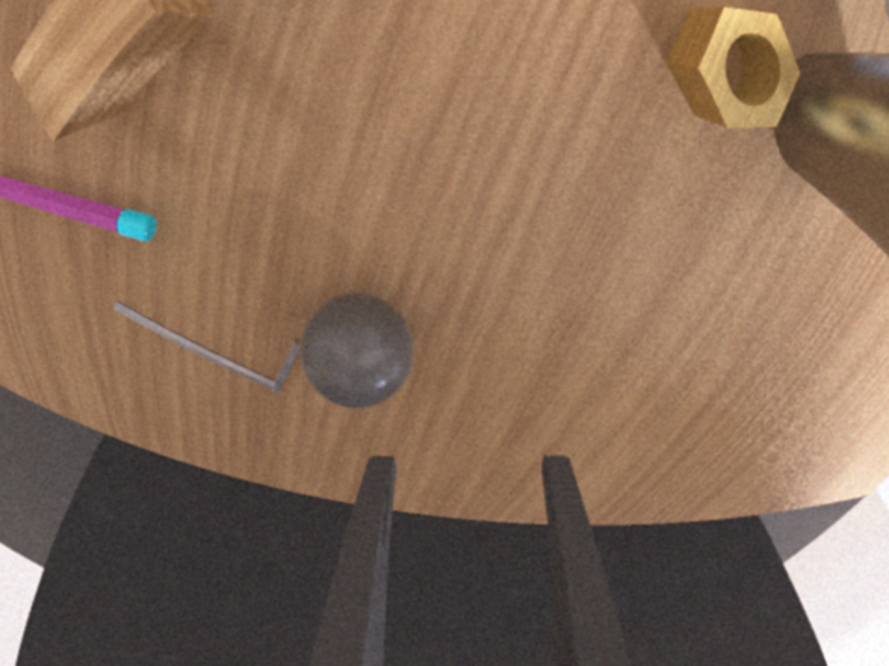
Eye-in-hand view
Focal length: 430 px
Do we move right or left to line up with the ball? Left.
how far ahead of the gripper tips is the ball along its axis 2.8 centimetres.
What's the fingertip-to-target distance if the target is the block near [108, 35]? 14.9 centimetres.
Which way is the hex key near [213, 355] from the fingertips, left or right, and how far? Left by 10.8 centimetres.
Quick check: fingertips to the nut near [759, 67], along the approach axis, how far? 7.5 centimetres.
